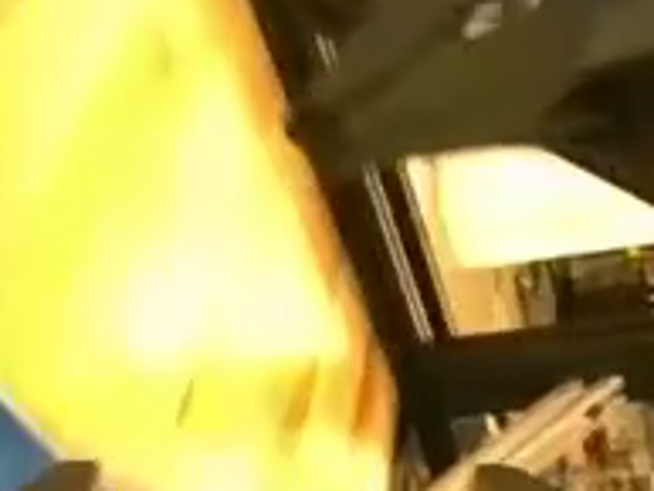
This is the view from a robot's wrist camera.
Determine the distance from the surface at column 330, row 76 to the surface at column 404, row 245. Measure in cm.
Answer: 39.6 centimetres
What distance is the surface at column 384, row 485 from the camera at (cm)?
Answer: 51.4 centimetres
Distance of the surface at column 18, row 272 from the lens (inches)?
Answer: 10.1 inches
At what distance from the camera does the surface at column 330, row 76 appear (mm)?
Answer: 147 millimetres
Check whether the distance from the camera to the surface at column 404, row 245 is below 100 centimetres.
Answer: yep
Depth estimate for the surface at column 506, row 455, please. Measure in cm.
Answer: 52.1 centimetres
